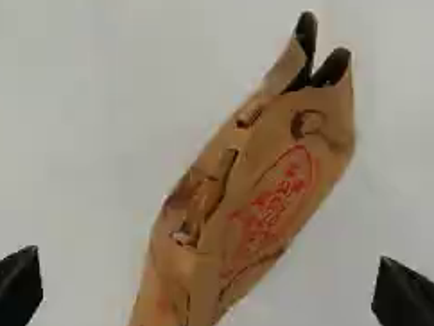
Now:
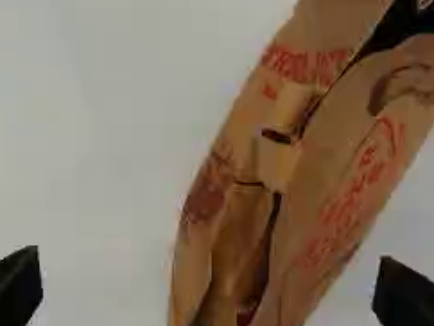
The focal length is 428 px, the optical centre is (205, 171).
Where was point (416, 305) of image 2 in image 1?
on the gripper
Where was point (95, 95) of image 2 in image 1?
[113, 114]
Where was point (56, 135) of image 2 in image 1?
[76, 137]
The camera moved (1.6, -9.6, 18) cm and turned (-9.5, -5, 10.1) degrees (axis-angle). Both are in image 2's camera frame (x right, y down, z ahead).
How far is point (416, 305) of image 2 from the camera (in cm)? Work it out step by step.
In image 1: it moves with the camera, so can't triangulate
Depth ≈ 14.5 cm
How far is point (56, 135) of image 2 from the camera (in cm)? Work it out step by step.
In image 1: (76, 137)
Lens distortion: small
With the camera's turn undone = (76, 137) rotated by (9.5, 5, -10.1) degrees = (103, 86)
Shift in y = 86 - 135 = -49 px
Pixels from centre = 86 - 171 = -85 px
Depth = (focal length · move down - pixels from centre · move ahead) / shift = (428 · (-9.6) - (-85) · 18) / (-49) = (-4108.8 - (-1530)) / (-49) = -2578.8 / (-49) = 52.6 cm
